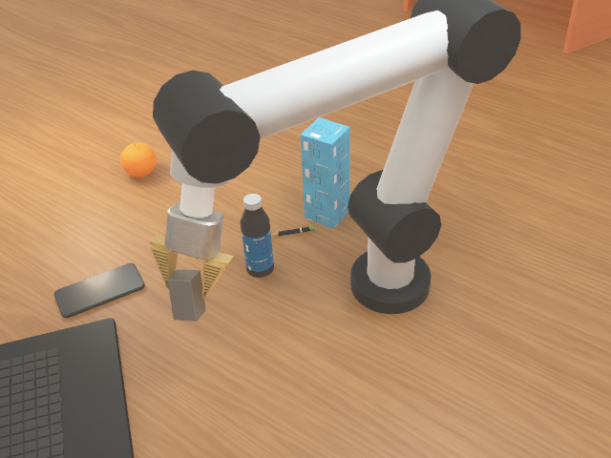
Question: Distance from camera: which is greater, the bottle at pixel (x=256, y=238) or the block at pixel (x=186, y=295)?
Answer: the bottle

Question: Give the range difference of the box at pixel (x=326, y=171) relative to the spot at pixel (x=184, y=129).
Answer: 0.44 metres

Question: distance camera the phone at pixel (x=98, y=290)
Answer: 1.30 metres

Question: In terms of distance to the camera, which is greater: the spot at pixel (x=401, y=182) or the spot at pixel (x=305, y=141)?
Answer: the spot at pixel (x=305, y=141)

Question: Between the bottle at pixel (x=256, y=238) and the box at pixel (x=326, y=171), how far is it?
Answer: 0.19 metres

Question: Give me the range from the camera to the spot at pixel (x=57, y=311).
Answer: 1.28 metres

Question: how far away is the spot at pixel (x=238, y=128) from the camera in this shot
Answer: 0.91 metres

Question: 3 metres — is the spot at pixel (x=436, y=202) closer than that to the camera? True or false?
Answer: true

